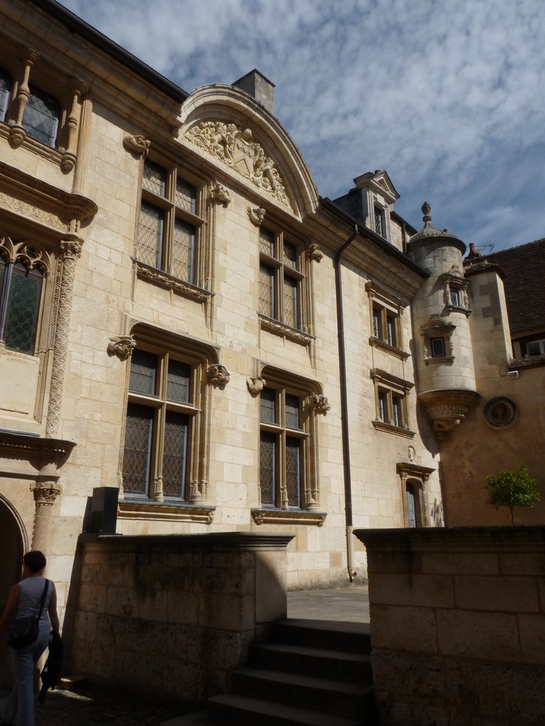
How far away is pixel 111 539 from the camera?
24.4 feet

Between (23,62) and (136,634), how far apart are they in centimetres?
816

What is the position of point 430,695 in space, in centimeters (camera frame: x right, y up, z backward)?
(120, -253, -459)

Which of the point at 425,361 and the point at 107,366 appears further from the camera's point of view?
the point at 425,361

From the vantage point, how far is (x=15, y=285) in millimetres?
8320

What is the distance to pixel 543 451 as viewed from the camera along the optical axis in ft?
52.5

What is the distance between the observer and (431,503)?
53.9 feet

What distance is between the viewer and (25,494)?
761 cm

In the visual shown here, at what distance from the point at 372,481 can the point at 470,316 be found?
276 inches

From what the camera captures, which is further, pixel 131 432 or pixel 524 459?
pixel 524 459

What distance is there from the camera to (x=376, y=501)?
14.1m

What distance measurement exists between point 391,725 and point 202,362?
7116 millimetres

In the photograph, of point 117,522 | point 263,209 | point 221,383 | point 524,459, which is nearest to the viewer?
point 117,522

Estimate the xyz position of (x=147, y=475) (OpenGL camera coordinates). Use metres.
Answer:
(-1.99, -1.80, -9.65)

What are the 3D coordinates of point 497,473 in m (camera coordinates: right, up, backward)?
(6.09, -2.99, -16.36)

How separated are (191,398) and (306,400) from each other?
128 inches

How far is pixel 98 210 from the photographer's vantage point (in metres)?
9.62

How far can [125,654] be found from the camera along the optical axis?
674 centimetres

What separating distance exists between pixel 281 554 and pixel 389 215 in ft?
48.1

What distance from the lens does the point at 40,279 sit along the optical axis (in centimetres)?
862

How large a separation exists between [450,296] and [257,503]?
33.4ft

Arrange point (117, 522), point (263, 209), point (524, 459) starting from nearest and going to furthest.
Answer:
point (117, 522)
point (263, 209)
point (524, 459)

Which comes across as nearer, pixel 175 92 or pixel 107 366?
pixel 107 366
